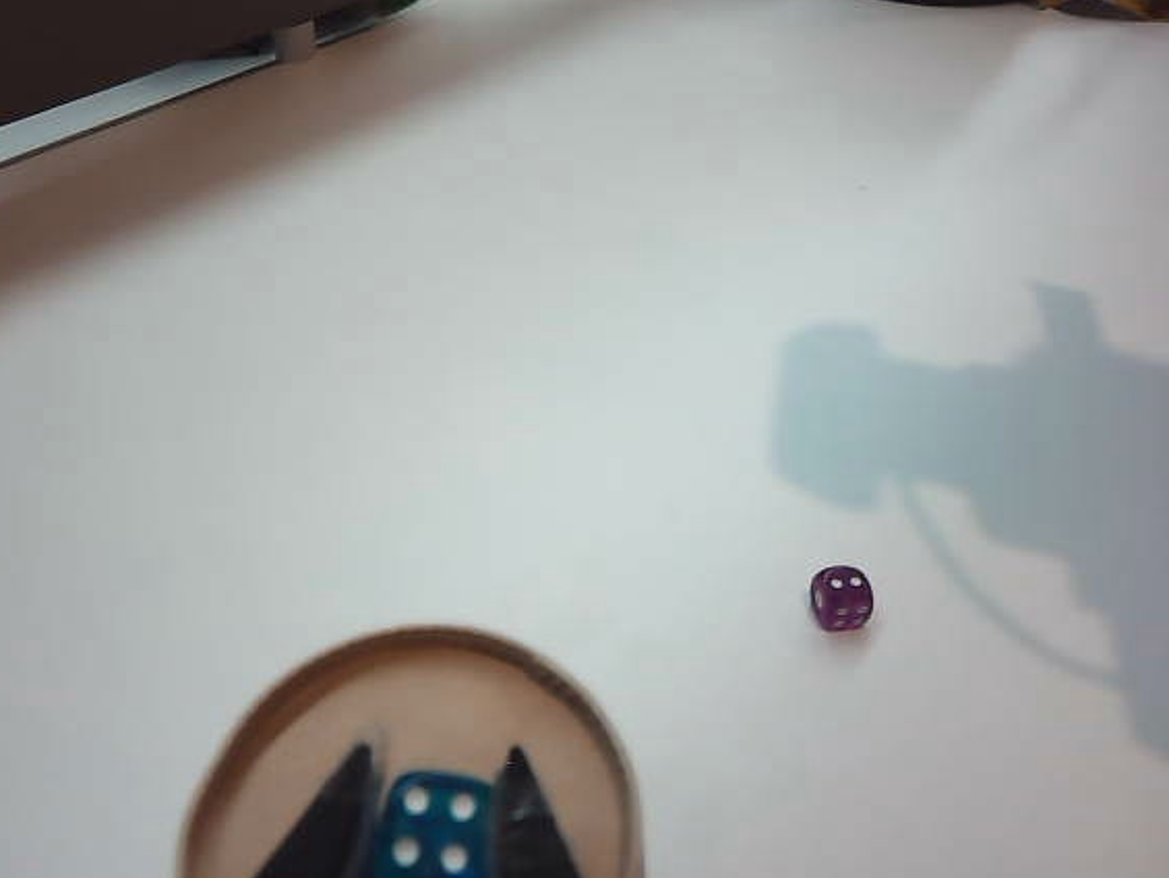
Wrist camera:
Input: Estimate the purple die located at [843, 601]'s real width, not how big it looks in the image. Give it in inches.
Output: 0.6
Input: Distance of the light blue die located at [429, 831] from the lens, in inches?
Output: 3.8
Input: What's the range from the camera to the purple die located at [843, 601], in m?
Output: 0.232
